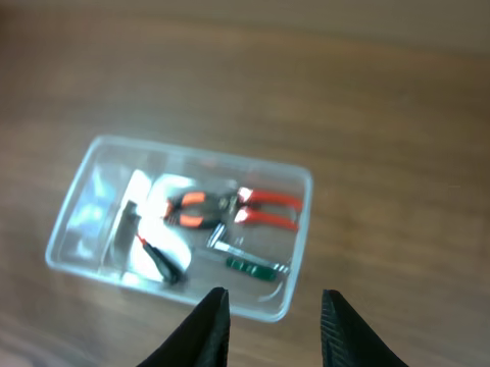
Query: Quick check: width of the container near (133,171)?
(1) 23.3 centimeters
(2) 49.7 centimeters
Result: (1)
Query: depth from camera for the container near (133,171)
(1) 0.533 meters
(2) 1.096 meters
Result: (1)
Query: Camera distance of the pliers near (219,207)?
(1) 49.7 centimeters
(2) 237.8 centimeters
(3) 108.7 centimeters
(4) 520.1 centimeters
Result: (1)
